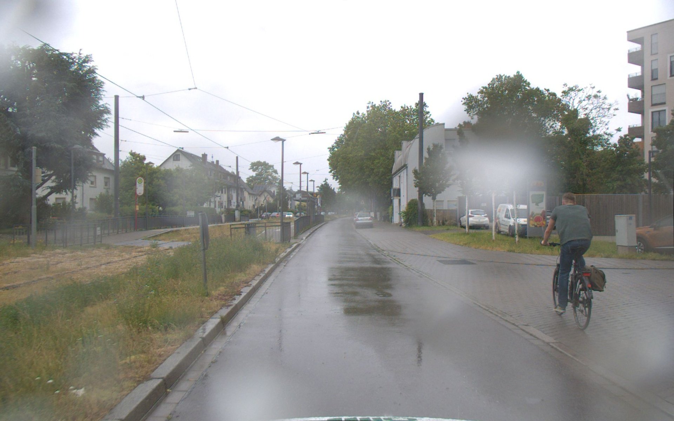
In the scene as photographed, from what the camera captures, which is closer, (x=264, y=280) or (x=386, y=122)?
(x=264, y=280)

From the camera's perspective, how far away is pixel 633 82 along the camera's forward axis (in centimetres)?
6803

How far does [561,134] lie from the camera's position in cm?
4646

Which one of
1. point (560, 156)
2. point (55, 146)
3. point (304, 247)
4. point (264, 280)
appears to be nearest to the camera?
point (264, 280)

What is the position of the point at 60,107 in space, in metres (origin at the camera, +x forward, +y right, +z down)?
(36.90, -18.39, -6.20)

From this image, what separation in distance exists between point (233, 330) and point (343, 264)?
9058 millimetres

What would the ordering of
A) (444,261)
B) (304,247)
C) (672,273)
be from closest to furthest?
(672,273) → (444,261) → (304,247)

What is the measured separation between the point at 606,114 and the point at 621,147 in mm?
6296

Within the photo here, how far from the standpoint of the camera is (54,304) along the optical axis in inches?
288

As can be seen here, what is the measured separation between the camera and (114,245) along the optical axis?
26.2 metres

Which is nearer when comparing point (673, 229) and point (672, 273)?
point (672, 273)

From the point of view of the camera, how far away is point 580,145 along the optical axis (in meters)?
49.7

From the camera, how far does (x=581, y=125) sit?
159 ft

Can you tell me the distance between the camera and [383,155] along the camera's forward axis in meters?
74.7

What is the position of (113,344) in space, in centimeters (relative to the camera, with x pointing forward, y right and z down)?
(588, -237, 136)

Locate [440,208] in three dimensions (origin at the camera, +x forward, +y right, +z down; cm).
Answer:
(4974, 863, 15)

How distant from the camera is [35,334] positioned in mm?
5999

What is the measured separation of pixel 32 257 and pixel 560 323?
18.0 m

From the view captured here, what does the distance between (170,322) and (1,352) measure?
106 inches

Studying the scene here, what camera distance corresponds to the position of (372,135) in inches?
2967

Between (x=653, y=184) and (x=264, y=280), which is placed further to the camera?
(x=653, y=184)

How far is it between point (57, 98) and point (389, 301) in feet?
122

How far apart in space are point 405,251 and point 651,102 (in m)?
57.5
